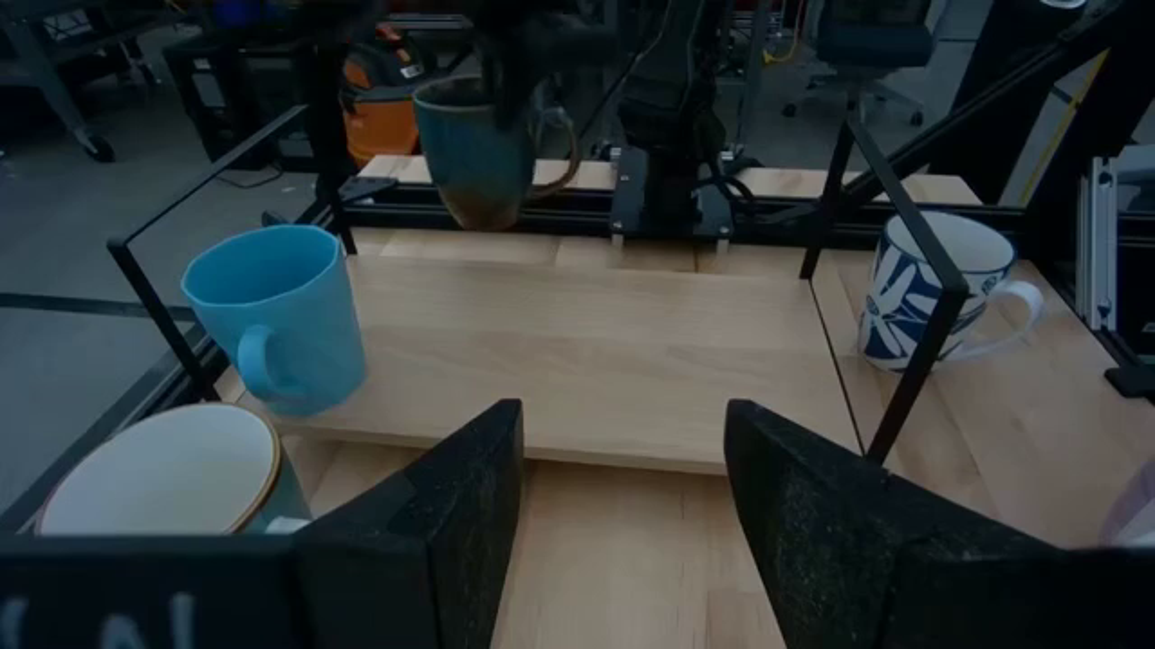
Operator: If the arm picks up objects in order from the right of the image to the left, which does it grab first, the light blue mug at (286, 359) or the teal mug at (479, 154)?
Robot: The teal mug.
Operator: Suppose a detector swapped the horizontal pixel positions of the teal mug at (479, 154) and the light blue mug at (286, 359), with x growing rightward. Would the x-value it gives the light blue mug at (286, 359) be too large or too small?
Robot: Too large.
